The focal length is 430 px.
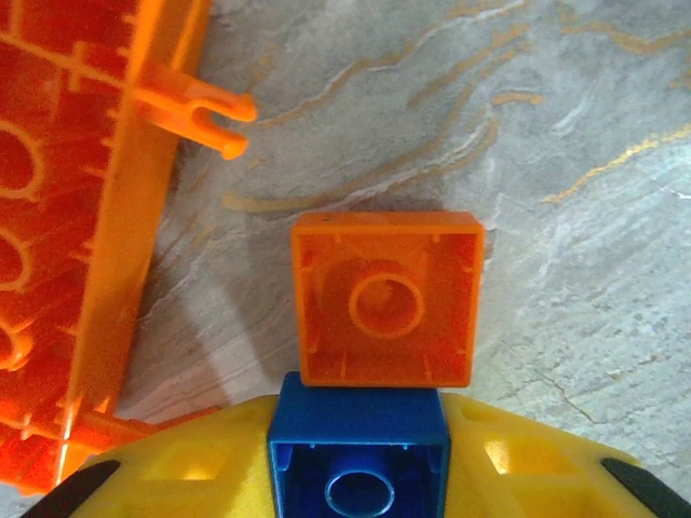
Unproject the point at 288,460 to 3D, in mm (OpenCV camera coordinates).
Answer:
(-12, 38, 79)

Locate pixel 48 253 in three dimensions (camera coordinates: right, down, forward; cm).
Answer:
(-4.9, -0.1, 6.7)

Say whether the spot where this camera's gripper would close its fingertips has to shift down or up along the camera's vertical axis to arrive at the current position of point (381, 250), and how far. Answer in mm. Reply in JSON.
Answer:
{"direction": "up", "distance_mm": 37}

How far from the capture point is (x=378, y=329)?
7.7cm

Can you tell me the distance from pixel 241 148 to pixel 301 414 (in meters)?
0.048

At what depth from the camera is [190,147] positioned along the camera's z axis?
3.13 inches

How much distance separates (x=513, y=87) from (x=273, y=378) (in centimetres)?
7.7

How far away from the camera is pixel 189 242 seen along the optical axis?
3.40 inches

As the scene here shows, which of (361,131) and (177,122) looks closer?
(177,122)

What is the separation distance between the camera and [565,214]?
80mm

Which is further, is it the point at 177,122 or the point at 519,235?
the point at 519,235

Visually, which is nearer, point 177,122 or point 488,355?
point 177,122

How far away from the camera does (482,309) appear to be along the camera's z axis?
3.49 inches

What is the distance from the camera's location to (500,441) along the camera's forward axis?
6.9 centimetres

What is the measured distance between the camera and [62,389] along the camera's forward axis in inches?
3.00

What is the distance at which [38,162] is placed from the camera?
2.29 inches

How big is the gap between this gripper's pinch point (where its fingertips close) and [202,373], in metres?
0.037

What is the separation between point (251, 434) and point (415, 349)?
33mm

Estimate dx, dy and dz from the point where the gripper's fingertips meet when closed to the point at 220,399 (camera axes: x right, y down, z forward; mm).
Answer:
(-32, -2, 7)

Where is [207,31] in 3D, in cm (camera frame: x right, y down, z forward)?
(-2.5, -3.9, 7.2)

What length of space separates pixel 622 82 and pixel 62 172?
9.2 cm

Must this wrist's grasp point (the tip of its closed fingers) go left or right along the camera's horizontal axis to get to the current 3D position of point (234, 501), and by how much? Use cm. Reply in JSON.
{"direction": "left", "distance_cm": 1.8}

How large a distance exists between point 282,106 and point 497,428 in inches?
2.68

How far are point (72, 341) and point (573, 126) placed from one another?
0.098 meters

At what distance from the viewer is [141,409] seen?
102 mm
